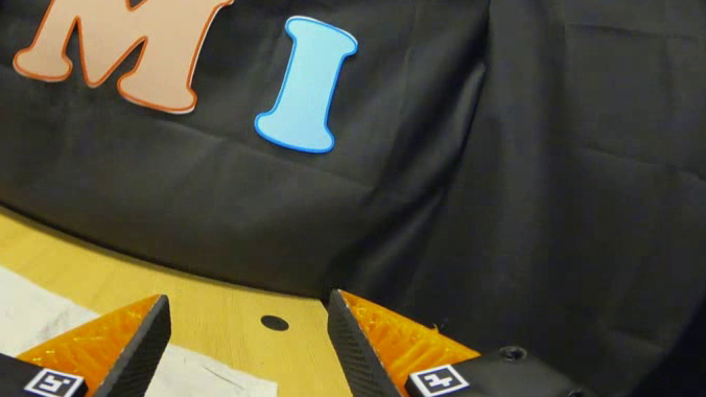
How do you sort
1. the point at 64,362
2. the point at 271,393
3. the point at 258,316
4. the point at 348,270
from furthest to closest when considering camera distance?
the point at 348,270 > the point at 258,316 > the point at 271,393 > the point at 64,362

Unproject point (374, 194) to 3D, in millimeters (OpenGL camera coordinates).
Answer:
(49, 8, -759)

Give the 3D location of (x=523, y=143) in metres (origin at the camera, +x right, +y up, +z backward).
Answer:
(0.436, 0.129, -0.743)

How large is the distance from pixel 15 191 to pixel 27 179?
0.050 metres

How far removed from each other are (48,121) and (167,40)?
10.68 inches

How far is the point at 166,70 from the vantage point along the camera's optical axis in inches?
17.48

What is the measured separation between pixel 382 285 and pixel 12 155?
0.920 metres

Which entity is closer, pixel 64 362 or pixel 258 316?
pixel 64 362

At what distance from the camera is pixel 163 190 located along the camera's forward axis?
513 millimetres

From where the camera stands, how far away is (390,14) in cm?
65.1

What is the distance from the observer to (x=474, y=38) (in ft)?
2.651

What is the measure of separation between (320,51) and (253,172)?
29.5cm

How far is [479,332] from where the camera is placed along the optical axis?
27.51 inches

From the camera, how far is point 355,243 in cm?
79.5

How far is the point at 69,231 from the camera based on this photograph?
18.43 inches

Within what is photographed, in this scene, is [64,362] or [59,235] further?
[59,235]

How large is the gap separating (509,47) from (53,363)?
1.059 m

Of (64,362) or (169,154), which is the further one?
(169,154)

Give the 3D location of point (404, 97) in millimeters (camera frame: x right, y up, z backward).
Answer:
(127, 249, -720)

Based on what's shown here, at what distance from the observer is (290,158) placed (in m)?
0.618

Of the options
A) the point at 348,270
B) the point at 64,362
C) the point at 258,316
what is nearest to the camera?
the point at 64,362

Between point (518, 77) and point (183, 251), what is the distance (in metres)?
0.933

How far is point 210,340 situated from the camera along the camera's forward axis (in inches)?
17.77
